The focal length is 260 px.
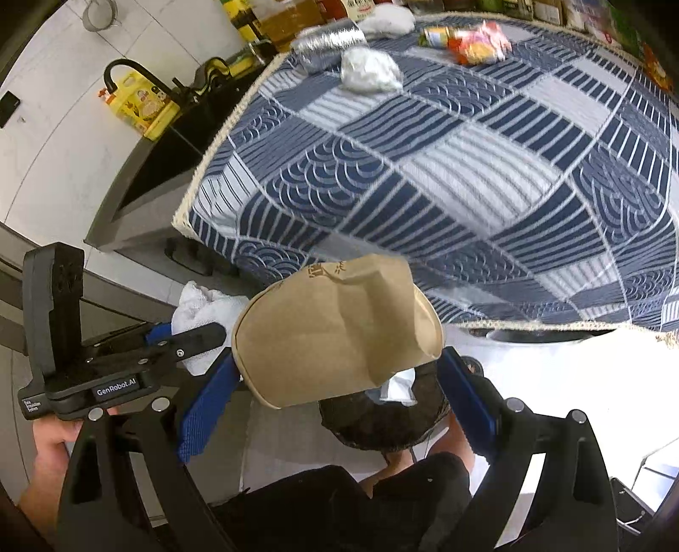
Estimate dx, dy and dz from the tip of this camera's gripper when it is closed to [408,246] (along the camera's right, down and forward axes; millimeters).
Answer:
(52, -63, 60)

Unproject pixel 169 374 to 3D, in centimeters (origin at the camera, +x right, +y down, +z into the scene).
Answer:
(-10.4, 5.8, 13.1)

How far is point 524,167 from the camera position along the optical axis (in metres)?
0.112

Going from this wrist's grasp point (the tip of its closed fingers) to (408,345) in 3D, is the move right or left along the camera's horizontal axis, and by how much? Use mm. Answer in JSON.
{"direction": "right", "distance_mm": 25}

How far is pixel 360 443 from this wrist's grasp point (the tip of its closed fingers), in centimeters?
37.1

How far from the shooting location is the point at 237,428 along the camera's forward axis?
3.316 feet

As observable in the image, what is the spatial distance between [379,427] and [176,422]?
1.587 ft

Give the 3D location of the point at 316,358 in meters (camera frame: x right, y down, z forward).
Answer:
(-0.008, 0.031, 0.103)

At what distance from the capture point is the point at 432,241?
17.3cm

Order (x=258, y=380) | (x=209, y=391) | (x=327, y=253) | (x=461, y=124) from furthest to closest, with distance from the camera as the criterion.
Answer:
(x=327, y=253), (x=461, y=124), (x=258, y=380), (x=209, y=391)

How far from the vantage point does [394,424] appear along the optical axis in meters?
0.447

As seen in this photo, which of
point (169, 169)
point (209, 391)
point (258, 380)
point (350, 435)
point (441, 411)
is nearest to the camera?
point (209, 391)

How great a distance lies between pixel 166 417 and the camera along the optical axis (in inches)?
2.46

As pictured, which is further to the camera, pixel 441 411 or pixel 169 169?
pixel 169 169

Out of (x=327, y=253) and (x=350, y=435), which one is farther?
(x=350, y=435)

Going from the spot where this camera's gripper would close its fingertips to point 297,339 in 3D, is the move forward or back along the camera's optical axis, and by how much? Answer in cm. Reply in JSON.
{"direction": "back", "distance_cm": 2.7}

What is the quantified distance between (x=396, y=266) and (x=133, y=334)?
0.213 metres

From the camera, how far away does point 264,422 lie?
41.35 inches

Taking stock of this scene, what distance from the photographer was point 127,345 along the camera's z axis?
0.160 meters

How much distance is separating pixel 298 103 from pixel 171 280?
0.709 m

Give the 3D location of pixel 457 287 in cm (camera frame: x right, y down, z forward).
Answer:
(12.9, 0.6, 25.8)

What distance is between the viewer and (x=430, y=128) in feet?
0.487

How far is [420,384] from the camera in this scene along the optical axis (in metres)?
0.471

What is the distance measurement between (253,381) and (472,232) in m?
0.152

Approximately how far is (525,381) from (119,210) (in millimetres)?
1342

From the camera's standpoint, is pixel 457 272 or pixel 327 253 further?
pixel 327 253

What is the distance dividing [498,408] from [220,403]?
0.102 m
